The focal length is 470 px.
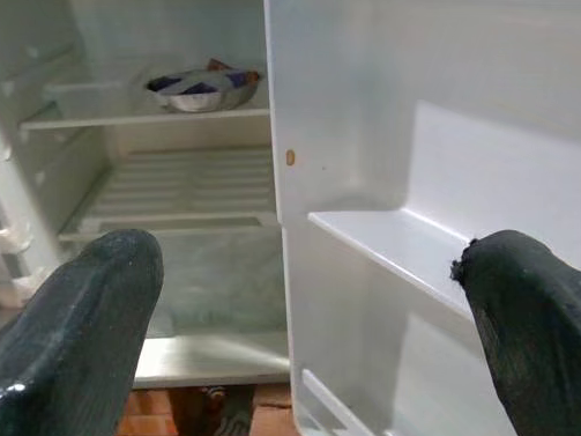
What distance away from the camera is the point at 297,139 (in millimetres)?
392

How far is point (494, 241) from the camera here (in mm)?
93

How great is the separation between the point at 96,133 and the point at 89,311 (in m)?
0.839

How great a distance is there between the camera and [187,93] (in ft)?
1.876

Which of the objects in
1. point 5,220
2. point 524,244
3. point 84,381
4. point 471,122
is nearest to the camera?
point 84,381

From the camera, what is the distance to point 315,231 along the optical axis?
432mm

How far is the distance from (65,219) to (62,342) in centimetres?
71.1

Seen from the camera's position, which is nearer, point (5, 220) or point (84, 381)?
point (84, 381)

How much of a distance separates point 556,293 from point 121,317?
0.229ft

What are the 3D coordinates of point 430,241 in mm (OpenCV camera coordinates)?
(109, 18, 365)

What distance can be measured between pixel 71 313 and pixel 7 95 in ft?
2.059

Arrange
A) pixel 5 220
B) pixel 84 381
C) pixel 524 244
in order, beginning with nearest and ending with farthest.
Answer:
pixel 84 381 → pixel 524 244 → pixel 5 220

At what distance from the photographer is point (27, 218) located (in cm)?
60.2

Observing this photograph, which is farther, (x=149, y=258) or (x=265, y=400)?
(x=265, y=400)

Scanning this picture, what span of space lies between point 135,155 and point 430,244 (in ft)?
2.198

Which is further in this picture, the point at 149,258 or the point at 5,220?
the point at 5,220

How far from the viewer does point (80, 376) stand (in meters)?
0.063

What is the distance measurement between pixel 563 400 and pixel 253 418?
72.3cm

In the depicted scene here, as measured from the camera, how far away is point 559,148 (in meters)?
0.286

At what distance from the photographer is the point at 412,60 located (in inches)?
13.72

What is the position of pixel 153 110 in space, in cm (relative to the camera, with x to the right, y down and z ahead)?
(-17.8, -13.9, 59.4)

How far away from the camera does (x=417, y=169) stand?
38.7 centimetres

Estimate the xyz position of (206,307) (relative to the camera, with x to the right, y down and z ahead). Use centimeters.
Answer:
(-14.2, 14.9, 77.1)
